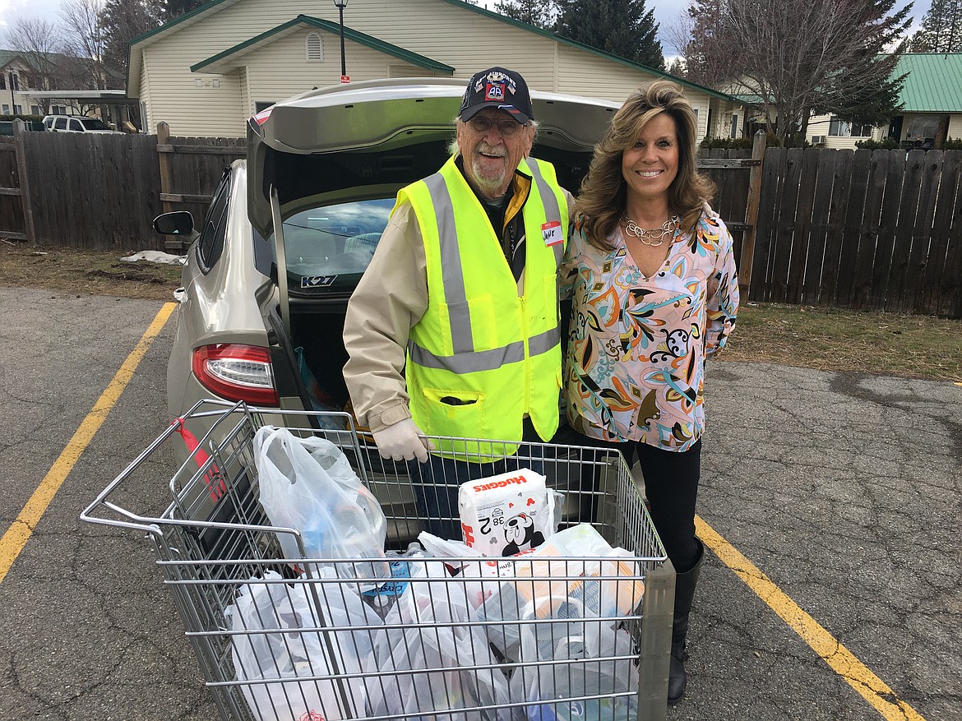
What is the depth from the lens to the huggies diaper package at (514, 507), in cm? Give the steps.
Opposite edges: (458, 510), (559, 510)
Physical span across the view ~ 25.7 cm
Apparent span = 559 - 458 = 101 px
Focal length ~ 700 px
Distance from the camera = focal length * physical span / apparent span = 700 * 25.7 / 101 = 178.1 cm
